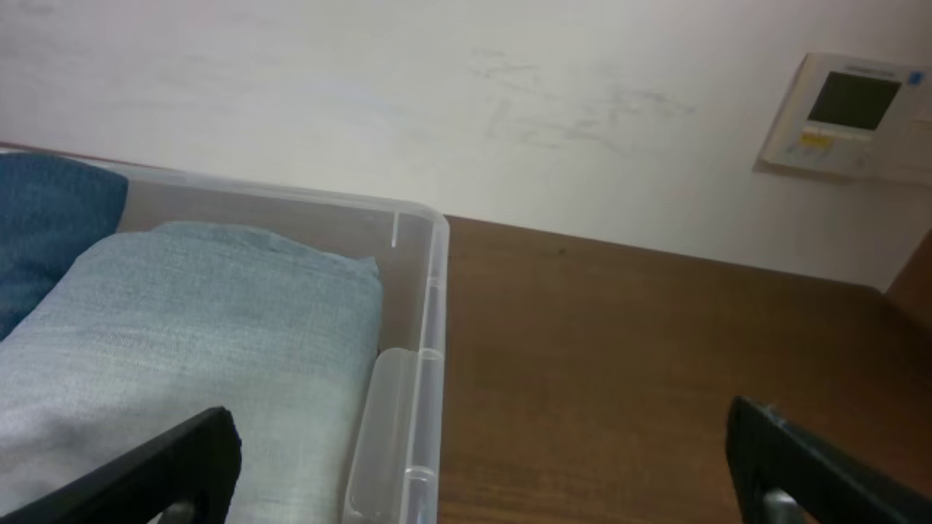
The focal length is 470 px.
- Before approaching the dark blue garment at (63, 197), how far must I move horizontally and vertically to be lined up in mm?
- Left 205 mm; up 1 mm
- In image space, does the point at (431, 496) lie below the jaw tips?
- Yes
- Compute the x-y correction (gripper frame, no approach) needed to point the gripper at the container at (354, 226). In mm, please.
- Left 69 mm; down 33 mm
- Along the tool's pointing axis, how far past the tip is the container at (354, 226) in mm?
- 206 mm
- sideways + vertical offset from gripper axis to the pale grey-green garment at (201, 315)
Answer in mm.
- Left 113 mm; down 35 mm
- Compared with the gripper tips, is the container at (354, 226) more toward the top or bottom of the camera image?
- Top
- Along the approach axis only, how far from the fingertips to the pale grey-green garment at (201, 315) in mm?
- 103 mm
